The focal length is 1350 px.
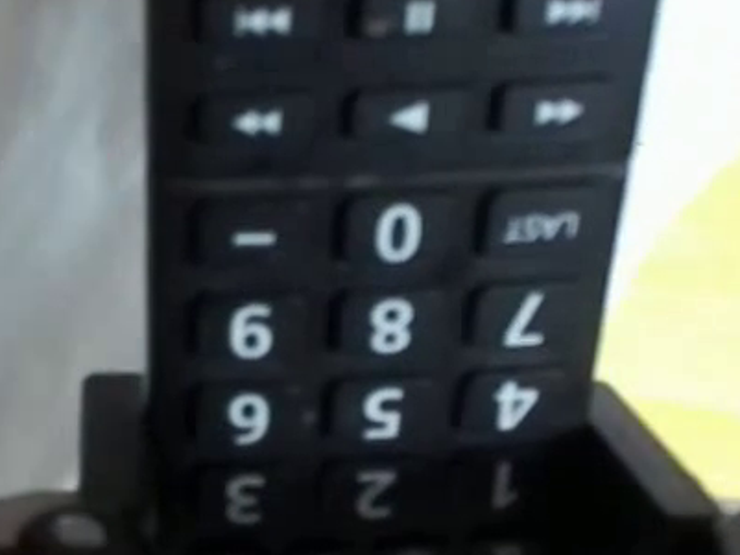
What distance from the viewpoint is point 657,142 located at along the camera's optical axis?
223 mm

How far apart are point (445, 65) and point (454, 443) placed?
43 millimetres

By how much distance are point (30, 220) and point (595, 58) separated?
0.086 metres

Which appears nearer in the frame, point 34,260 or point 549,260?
point 549,260

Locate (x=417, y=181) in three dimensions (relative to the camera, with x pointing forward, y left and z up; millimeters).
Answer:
(138, -4, 9)

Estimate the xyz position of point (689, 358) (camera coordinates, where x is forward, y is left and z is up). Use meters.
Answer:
(0.246, -0.052, -0.014)

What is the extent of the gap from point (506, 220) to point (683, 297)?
105mm

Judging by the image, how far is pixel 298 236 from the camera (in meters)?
0.137

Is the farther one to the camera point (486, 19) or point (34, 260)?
point (34, 260)

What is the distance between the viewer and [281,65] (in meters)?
0.129

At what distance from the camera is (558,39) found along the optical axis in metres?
0.135

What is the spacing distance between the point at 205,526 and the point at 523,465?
0.116ft

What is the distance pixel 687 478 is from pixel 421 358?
2.8cm

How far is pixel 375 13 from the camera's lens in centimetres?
12.9

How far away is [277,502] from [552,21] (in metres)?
0.058

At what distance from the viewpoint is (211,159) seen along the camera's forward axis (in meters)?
0.132

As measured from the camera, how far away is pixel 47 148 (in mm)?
183

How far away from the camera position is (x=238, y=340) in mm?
141

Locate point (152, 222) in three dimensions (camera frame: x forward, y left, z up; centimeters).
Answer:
(13.5, 2.2, 0.6)

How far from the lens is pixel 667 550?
0.451 feet
